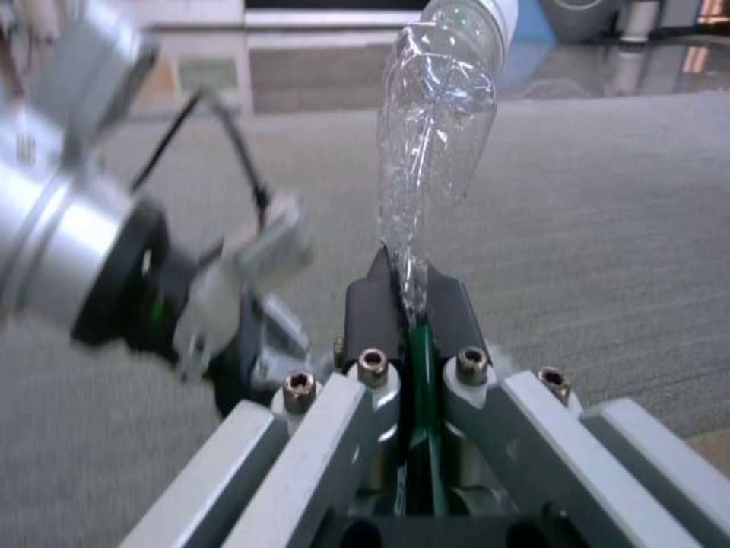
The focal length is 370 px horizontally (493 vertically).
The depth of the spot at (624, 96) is 2.7 m.
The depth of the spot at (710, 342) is 0.8 m.
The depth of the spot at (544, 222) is 1.3 m.
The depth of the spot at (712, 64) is 3.7 m.
